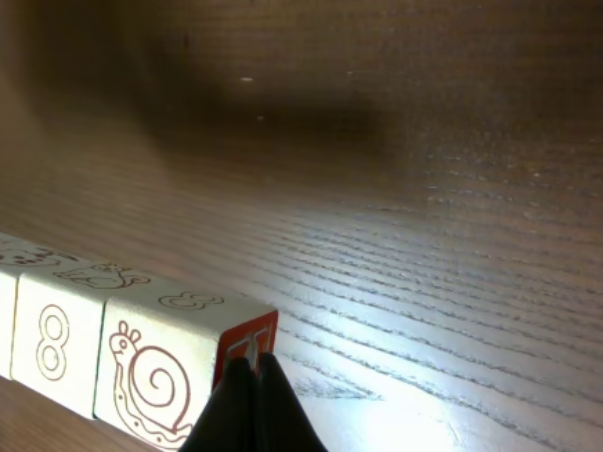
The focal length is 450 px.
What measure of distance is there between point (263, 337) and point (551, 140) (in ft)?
0.38

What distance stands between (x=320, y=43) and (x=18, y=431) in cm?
33.6

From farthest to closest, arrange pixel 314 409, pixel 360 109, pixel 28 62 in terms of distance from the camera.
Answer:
pixel 28 62 → pixel 314 409 → pixel 360 109

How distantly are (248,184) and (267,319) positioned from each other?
102mm

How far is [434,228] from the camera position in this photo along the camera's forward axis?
0.576ft

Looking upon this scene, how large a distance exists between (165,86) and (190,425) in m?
0.17

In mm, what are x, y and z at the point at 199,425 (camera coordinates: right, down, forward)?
(-15, 29, 64)

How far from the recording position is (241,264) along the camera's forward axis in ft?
0.69

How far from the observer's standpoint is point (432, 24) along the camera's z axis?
0.542 ft

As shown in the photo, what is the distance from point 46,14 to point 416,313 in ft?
0.81

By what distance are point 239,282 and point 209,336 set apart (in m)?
0.12

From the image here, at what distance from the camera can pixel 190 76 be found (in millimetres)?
204

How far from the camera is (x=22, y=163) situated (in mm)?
258

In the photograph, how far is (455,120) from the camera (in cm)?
16.7

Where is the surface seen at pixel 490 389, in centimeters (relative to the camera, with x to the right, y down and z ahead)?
(7.0, 6.1, 17.7)

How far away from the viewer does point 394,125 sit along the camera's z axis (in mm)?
175

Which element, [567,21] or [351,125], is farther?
[351,125]

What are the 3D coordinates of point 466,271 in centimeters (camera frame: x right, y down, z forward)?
(6.0, 1.7, 17.4)

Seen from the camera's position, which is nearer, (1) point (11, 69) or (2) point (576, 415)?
(2) point (576, 415)

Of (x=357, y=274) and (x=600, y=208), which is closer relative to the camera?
(x=600, y=208)

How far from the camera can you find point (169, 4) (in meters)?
0.20

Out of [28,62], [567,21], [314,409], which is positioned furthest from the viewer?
[28,62]

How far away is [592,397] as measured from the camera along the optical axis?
0.543 ft
